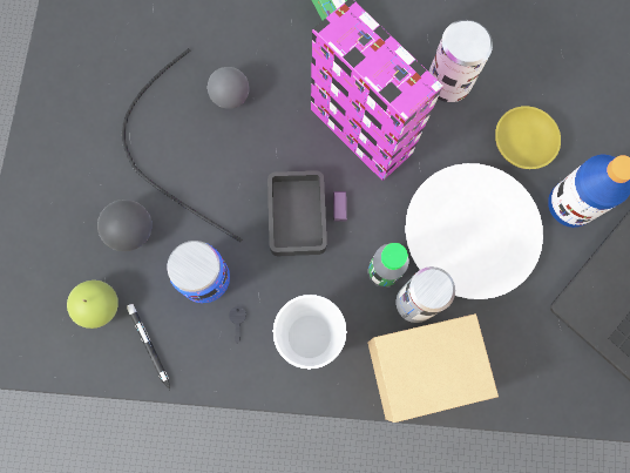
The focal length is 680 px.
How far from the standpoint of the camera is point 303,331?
2.939ft

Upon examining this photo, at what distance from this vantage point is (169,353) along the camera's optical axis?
892 millimetres

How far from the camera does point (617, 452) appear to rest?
1.617 m

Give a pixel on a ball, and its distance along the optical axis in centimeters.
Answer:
(228, 87), 91.4 centimeters

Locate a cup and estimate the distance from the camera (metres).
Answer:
(309, 331), 0.896 metres

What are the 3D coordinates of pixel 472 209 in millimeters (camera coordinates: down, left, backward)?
(-37, -218, -934)

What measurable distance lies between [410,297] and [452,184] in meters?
0.218

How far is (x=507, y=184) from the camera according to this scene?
36.66 inches

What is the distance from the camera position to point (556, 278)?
919 millimetres

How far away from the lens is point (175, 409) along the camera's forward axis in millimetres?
1629

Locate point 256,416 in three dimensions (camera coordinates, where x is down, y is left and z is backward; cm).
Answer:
(42.2, 13.6, -162.7)

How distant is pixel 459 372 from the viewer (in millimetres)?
802

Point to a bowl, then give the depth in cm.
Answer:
(528, 137), 95.8 cm

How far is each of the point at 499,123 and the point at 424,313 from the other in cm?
31.4

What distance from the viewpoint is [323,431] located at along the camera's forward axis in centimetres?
162.1
